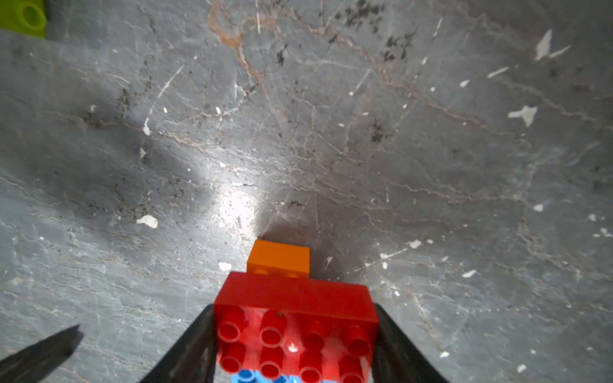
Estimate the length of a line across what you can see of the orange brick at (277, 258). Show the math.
Physical size ≈ 3.1 cm
Edges: (249, 256), (309, 262)
Size in the image = √((309 - 249)² + (262 - 256)²) = 60 px
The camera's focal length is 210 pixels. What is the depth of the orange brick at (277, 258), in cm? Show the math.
Distance = focal length · physical size / size in the image = 210 · 3.1 / 60 = 10.8 cm
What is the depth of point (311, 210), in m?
0.12
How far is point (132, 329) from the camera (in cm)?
16.0
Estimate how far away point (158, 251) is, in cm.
13.5
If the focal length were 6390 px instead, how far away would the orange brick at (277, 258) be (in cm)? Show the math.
Distance = focal length · physical size / size in the image = 6390 · 3.1 / 60 = 330.1 cm
